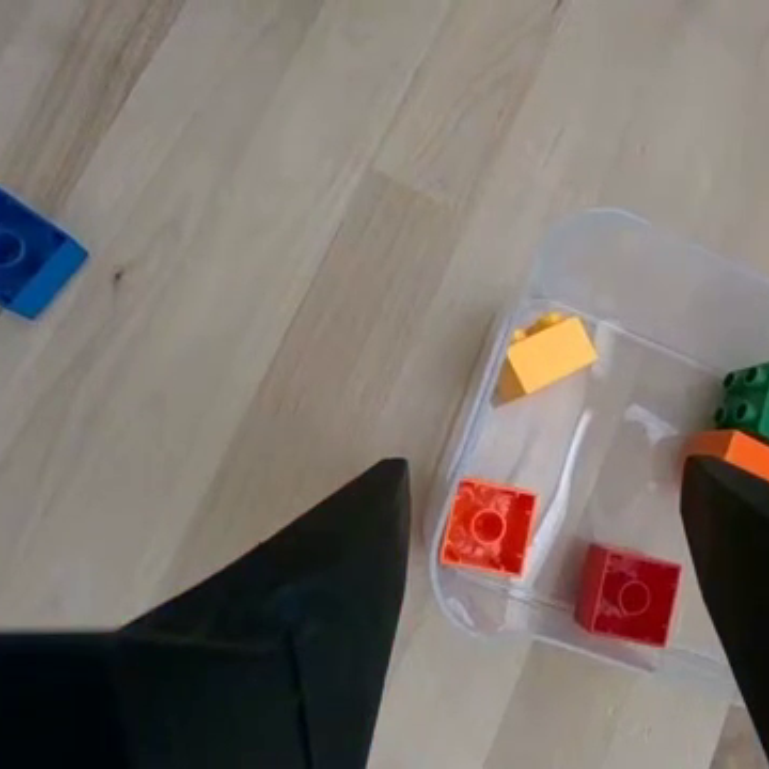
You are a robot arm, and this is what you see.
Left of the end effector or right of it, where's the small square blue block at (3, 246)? left
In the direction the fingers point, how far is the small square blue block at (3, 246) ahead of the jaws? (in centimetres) 14.1
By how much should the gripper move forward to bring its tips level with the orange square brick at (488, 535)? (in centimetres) 12.6
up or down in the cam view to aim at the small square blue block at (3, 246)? up
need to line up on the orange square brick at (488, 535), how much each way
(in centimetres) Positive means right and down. -0.7, 8.7
